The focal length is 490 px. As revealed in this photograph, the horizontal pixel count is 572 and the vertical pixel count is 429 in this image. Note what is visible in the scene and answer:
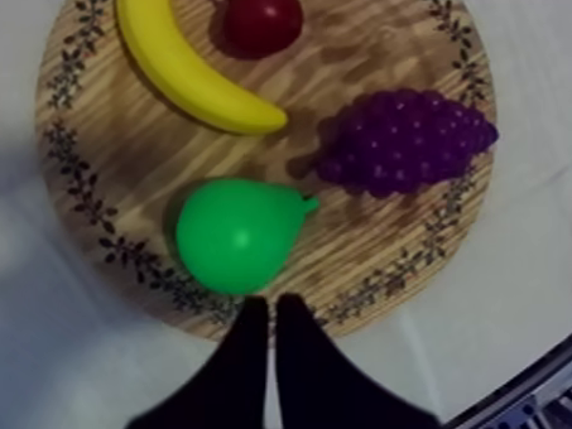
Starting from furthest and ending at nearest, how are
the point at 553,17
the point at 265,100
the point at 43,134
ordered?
the point at 553,17 > the point at 265,100 > the point at 43,134

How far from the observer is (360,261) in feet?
1.129

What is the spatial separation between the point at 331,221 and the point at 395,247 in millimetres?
52

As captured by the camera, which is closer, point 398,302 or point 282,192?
point 282,192

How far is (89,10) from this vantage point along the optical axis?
0.962 ft

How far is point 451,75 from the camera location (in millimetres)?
357

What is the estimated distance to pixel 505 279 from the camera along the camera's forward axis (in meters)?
0.382

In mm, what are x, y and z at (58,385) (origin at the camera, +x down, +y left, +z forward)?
(127, 167, 317)

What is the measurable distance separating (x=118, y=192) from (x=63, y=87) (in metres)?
0.081

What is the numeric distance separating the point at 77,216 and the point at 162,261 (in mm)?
65

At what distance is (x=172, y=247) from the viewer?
12.71 inches

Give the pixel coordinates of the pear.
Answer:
(239, 234)

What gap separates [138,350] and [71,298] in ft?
0.198

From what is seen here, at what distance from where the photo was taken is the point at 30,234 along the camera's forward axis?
1.003ft

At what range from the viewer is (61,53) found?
0.291 metres

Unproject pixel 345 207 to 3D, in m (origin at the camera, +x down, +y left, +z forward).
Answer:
(-0.005, -0.042, 0.346)

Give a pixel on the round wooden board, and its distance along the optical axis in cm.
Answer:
[371, 57], 34.5 cm

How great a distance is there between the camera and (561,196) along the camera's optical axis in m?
0.391

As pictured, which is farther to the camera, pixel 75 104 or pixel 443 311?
pixel 443 311
